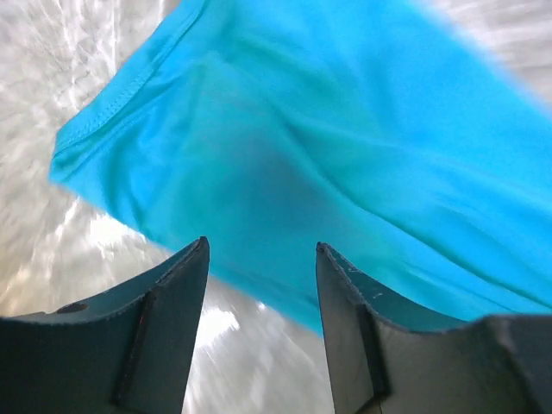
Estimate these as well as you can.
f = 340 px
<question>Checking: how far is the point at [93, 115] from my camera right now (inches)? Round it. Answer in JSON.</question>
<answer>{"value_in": 8}</answer>
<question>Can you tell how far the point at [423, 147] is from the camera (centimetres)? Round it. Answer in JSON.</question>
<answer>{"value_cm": 22}</answer>
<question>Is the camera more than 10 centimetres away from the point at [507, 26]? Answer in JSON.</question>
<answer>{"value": true}</answer>
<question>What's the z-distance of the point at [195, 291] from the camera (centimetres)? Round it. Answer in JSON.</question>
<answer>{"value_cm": 12}</answer>
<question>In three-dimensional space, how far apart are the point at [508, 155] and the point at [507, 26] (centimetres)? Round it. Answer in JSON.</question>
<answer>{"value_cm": 9}</answer>
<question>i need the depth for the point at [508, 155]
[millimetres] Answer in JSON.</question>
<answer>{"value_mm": 235}</answer>
